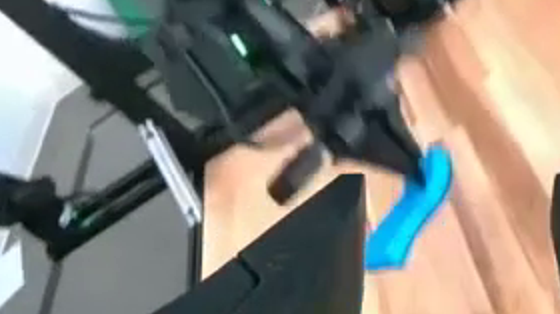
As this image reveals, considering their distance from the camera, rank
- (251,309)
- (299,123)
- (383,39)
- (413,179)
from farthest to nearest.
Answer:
(299,123), (413,179), (383,39), (251,309)

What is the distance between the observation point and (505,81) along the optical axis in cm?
68.0

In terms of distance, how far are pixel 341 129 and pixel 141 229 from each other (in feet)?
1.788

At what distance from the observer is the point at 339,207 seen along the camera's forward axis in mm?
91

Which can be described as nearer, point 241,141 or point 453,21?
point 453,21

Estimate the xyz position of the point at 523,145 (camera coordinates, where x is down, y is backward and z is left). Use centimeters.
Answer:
(-1.0, -61.1, -23.9)

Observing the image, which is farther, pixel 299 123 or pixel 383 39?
pixel 299 123

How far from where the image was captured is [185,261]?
33.87 inches

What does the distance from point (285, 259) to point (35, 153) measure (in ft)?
13.390

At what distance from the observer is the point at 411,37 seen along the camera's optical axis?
84.4 centimetres

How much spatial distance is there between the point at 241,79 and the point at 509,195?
0.960ft

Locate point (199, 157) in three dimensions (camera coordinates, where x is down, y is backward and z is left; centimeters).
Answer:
(-0.2, -96.6, 10.9)

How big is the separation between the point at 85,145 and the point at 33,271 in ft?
2.448

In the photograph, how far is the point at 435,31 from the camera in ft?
2.693

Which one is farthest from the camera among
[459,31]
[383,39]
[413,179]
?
[459,31]

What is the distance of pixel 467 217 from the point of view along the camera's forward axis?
0.604 meters

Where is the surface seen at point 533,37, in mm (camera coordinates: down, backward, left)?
(-135, -693, -287)

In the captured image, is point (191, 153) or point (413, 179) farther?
point (191, 153)

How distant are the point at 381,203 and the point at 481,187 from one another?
0.113m

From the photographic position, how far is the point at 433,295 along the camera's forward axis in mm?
578

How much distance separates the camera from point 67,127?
4053 mm

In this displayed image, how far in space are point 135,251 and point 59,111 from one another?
353.5 centimetres

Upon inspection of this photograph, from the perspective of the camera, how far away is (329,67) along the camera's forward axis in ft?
1.613
